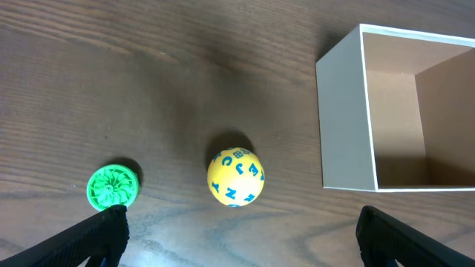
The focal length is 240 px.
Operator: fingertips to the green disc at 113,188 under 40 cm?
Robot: yes
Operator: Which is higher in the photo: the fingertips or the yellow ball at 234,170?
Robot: the yellow ball at 234,170
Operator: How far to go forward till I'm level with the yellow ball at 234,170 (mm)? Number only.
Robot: 139
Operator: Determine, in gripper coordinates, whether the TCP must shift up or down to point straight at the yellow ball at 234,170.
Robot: down
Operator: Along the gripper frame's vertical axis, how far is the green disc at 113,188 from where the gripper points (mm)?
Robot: 93 down
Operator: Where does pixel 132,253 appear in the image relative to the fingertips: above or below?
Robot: below
